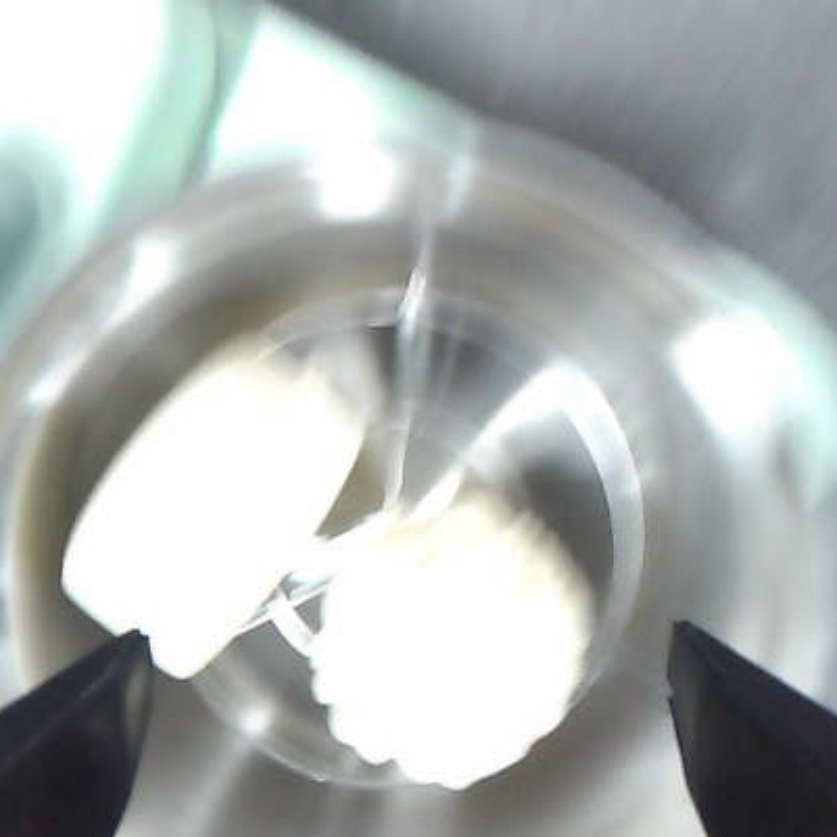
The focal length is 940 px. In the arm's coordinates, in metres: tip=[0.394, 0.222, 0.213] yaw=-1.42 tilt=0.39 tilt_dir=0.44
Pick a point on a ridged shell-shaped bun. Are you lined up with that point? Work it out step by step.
Ridged shell-shaped bun: pixel (451, 639)
Going straight down, the gripper lands at: (446, 586)
Error right in the picture ≈ 0.001 m
Error up in the picture ≈ -0.009 m
Picture right, in the arm's axes = (cos(yaw), sin(yaw)) = (cos(-1.42), sin(-1.42)) = (0.150, -0.989)
Picture up, in the arm's axes = (-sin(yaw), cos(yaw)) = (0.989, 0.150)
Move = error right × picture right + error up × picture up = 0.001 × (0.150, -0.989) + (-0.009) × (0.989, 0.150) = (-0.009, -0.002) m
New position = tip + move = (0.394, 0.222) + (-0.009, -0.002) = (0.385, 0.220) m
Distance to move = √((-0.009)² + (-0.002)²) = 0.009 m
Lined up (within 0.02 m)? 0.009 < 0.02, so yes
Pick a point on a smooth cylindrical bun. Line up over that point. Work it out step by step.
Smooth cylindrical bun: pixel (216, 501)
Going straight down, the gripper lands at: (446, 586)
Error right in the picture ≈ -0.041 m
Error up in the picture ≈ 0.016 m
Picture right, in the arm's axes = (cos(yaw), sin(yaw)) = (cos(-1.42), sin(-1.42)) = (0.150, -0.989)
Picture up, in the arm's axes = (-sin(yaw), cos(yaw)) = (0.989, 0.150)
Move = error right × picture right + error up × picture up = -0.041 × (0.150, -0.989) + 0.016 × (0.989, 0.150) = (0.010, 0.043) m
New position = tip + move = (0.394, 0.222) + (0.010, 0.043) = (0.404, 0.265) m
Distance to move = √(0.010² + 0.043²) = 0.044 m
Already lined up (within 0.02 m)? 0.044 ≥ 0.02, so no
